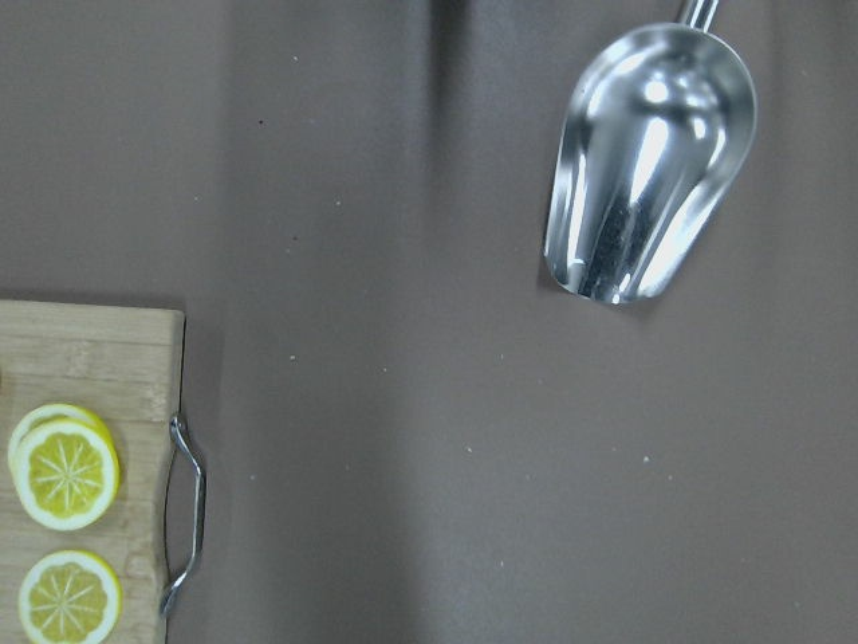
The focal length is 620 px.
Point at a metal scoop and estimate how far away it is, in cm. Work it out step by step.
Pixel: (660, 126)
Edges: (568, 108), (726, 187)
Size in the image = sqrt((726 - 568)^2 + (187 - 108)^2) = 177 px
Actual size ≈ 9.6 cm
Distance from the camera = focal length * actual size / size in the image = 620 * 9.6 / 177 = 33.6 cm
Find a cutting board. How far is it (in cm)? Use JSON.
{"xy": [109, 361], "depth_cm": 35.7}
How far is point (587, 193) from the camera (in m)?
0.344
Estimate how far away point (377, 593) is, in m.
0.368
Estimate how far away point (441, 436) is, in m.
0.369
